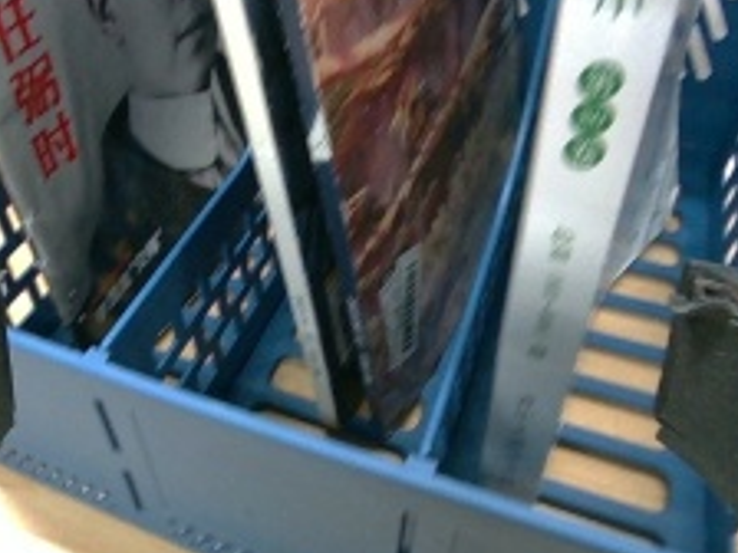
**Give me the depth of the blue file rack @ 268,488. (Unit: millimeters) Leave out the unit.**
179

**Distance from camera to pixel 574,353: does it exceed 400 mm? Reply YES or NO.**
NO.

**Kindly provide the distance between the blue file rack @ 268,488 and pixel 113,432. (Unit: millimeters) Leave out the unit.**
47

